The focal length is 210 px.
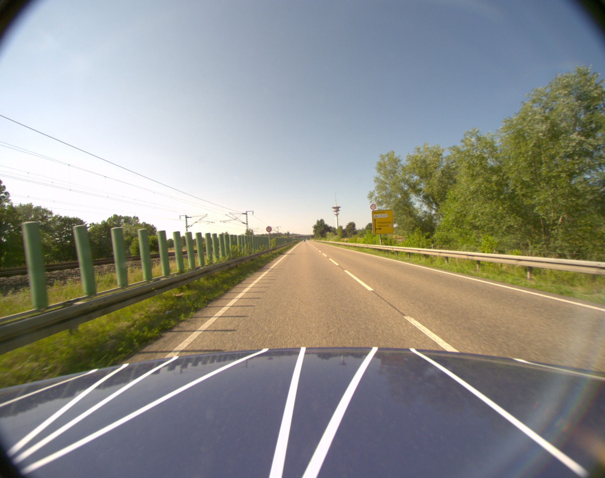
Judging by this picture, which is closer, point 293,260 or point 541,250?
point 541,250

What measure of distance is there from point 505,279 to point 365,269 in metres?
5.24

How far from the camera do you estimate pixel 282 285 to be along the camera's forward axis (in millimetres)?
7694

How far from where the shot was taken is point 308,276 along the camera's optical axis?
30.7 feet

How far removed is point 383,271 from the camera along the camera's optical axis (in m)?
9.94

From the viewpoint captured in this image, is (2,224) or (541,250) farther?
(2,224)

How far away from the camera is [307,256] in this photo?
761 inches

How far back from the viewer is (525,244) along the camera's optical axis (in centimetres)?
1232

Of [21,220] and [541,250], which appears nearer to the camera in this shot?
[541,250]

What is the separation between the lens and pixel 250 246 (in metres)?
14.2

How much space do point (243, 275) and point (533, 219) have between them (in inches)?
635

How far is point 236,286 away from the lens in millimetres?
7567

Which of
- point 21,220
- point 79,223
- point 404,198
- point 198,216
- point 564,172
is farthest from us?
point 79,223

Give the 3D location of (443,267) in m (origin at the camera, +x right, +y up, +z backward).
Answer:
(7.41, -1.37, -11.23)

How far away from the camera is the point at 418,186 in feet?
76.4

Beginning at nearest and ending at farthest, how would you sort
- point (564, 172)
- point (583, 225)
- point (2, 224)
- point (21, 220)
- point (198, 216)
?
point (564, 172) < point (583, 225) < point (2, 224) < point (21, 220) < point (198, 216)

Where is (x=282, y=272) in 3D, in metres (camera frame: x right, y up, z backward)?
(-1.08, -1.58, -10.62)

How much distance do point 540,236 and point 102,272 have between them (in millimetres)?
27033

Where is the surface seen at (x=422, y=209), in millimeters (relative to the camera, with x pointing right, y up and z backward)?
(15485, 4169, -27697)

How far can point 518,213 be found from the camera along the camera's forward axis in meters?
11.4

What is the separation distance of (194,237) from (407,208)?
21227 mm

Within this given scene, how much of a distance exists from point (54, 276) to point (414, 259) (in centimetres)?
2176

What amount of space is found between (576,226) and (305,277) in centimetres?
1554
